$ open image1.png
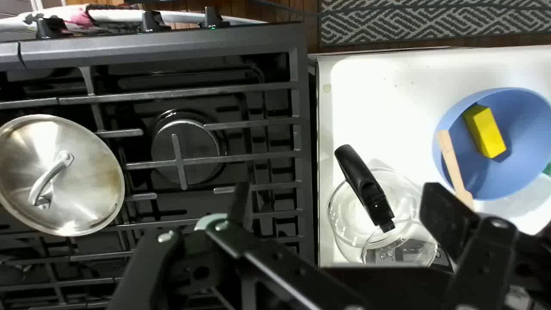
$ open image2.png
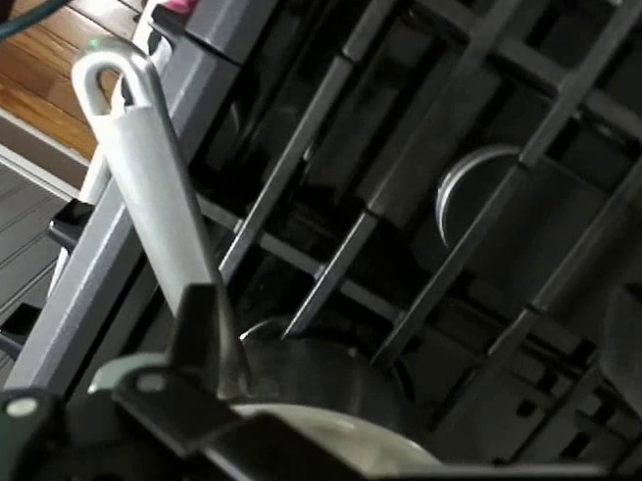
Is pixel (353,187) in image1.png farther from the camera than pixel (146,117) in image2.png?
yes
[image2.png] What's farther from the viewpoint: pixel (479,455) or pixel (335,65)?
pixel (479,455)
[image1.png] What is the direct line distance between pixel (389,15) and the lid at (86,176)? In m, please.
1.22 m
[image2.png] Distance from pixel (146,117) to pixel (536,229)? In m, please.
0.23 m
